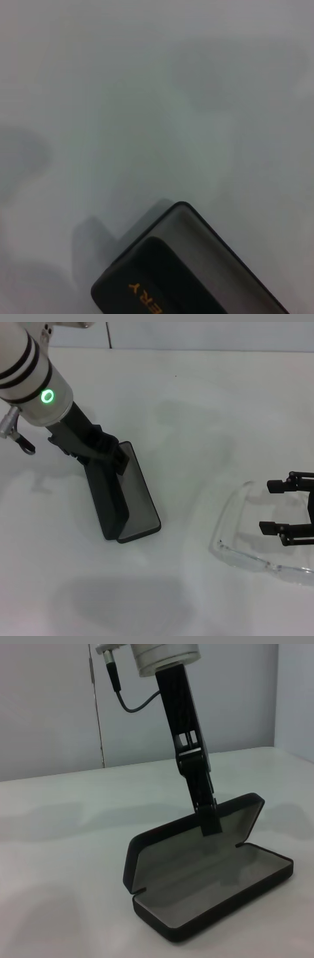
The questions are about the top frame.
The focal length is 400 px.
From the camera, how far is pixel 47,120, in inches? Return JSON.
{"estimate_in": 10.1}
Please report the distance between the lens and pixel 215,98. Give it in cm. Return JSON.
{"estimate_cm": 28.7}
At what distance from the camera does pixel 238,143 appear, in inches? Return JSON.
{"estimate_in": 11.1}
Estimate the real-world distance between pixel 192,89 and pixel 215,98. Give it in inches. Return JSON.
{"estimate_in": 0.7}
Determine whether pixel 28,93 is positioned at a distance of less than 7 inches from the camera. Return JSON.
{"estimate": false}
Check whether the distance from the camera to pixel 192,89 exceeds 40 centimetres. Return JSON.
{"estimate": false}
